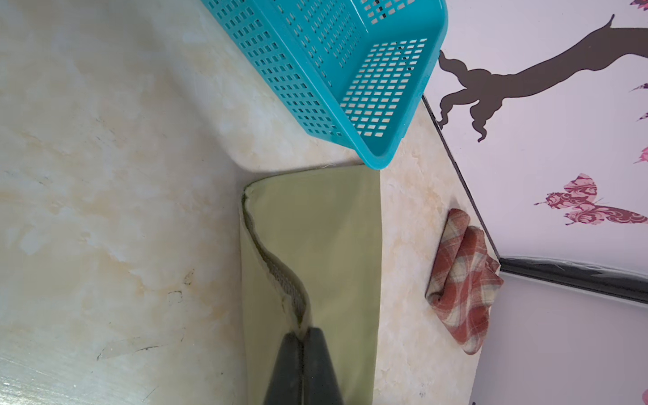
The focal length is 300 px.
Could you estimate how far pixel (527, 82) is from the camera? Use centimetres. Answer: ~53.1 cm.
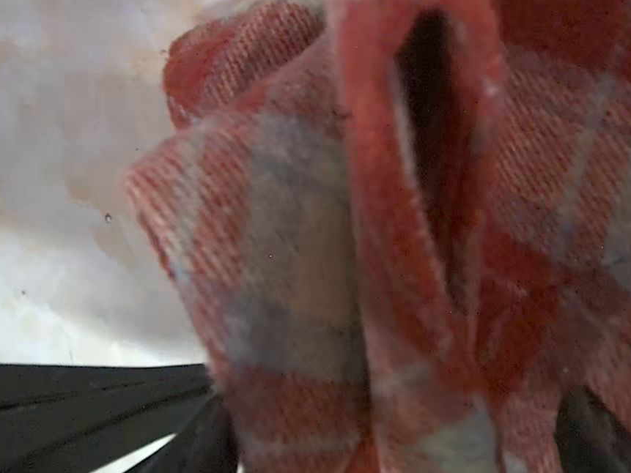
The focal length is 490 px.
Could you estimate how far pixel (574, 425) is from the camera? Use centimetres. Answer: ~8.8 cm.
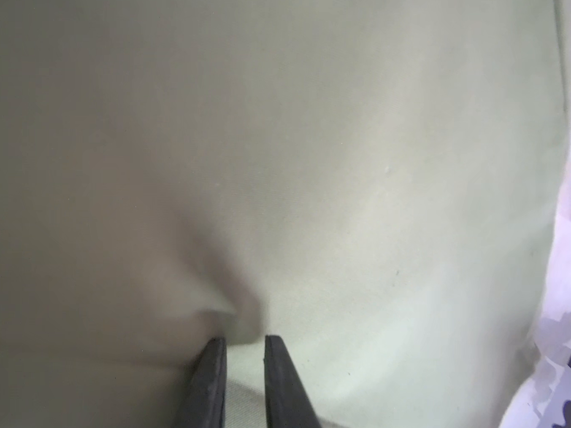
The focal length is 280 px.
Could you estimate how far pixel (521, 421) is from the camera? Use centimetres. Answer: ~47.9 cm.
